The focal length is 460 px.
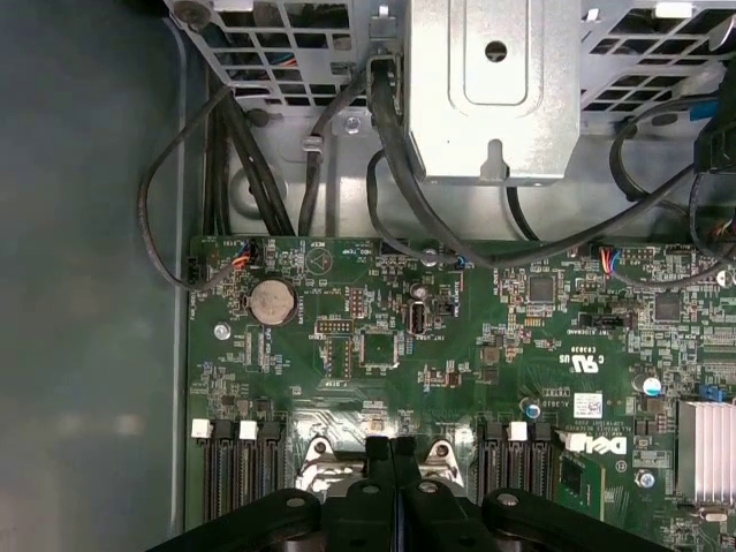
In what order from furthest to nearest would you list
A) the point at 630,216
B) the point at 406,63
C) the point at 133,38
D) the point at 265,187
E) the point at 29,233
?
the point at 265,187 > the point at 630,216 > the point at 133,38 > the point at 406,63 > the point at 29,233

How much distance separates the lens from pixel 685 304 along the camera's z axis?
208 mm

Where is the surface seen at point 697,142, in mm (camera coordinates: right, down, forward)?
(119, -48, 165)

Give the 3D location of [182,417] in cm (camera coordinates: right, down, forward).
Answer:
(-8.5, 6.5, 20.7)

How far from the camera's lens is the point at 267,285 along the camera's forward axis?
0.204m

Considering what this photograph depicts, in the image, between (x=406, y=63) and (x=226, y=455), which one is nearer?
(x=406, y=63)

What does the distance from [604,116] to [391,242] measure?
0.123 metres

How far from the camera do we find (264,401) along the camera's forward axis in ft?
0.679

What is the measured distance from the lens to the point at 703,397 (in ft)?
0.668

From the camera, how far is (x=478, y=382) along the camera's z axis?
0.208m

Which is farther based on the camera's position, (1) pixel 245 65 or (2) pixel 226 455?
(2) pixel 226 455

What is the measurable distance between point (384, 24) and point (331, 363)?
138 millimetres

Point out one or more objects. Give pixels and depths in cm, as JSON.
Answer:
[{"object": "green board", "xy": [380, 345], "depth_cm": 20.9}]

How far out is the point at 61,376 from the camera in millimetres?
127

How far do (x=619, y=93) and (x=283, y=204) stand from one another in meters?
0.158

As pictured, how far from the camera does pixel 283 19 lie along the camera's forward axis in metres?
0.146

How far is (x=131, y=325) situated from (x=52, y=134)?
0.072 meters

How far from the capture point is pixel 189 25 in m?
0.148
